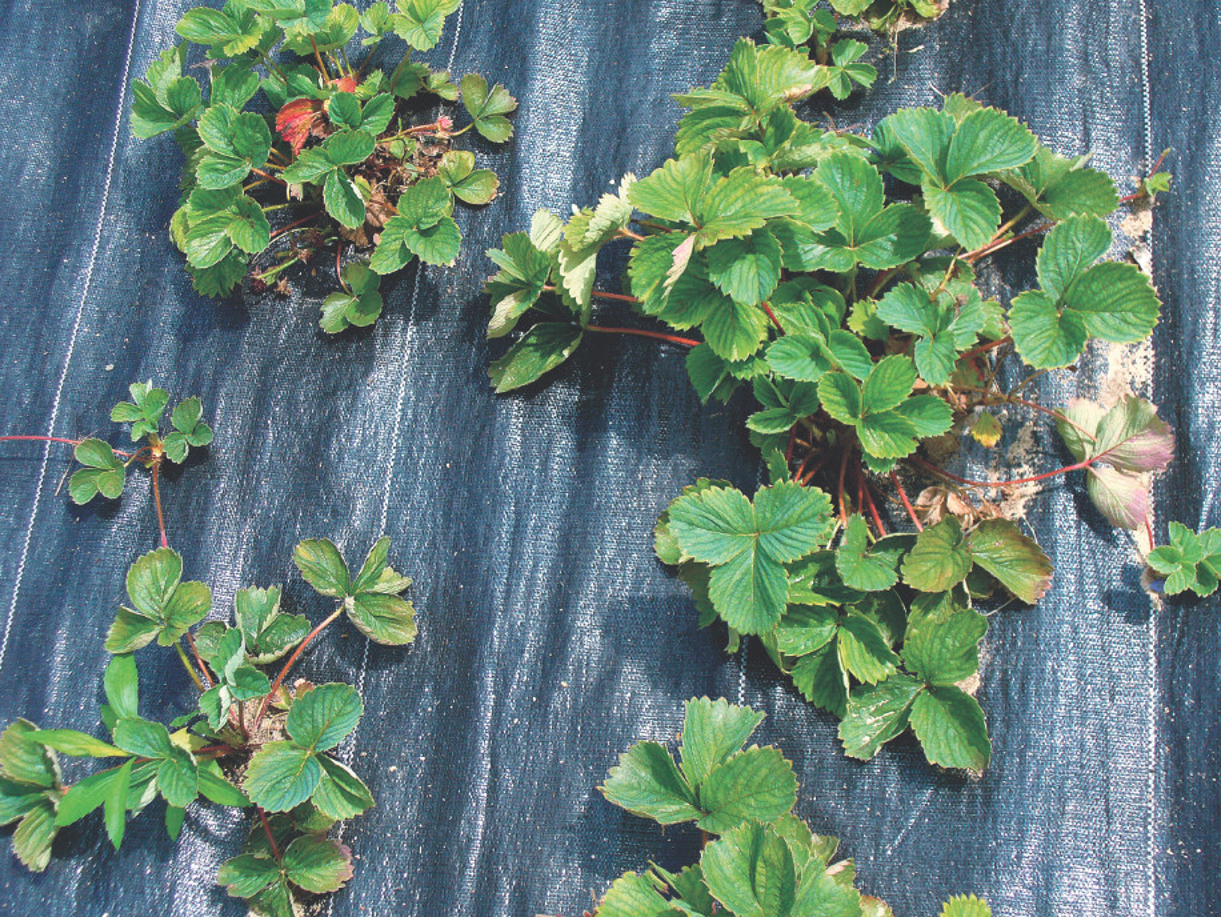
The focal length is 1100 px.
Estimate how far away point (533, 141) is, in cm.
97.8
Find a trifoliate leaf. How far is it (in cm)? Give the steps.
Position in the image: (751, 545)
Opposite edges: (711, 595), (801, 487)
Size in pixels = √((801 - 711)² + (595 - 487)²) = 141 px
Physical size ≈ 10.1 cm
Depth = focal length · physical size / size in pixels = 1100 · 10.1 / 141 = 78.8 cm
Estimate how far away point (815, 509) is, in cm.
78.7
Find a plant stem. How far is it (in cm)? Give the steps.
Position in the image: (1007, 483)
Opposite edges: (912, 460), (1105, 453)
Size in pixels = √((1105 - 912)² + (460 - 453)²) = 193 px
Physical size ≈ 15.2 cm
Depth = focal length · physical size / size in pixels = 1100 · 15.2 / 193 = 86.6 cm
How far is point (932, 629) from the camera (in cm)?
80.5
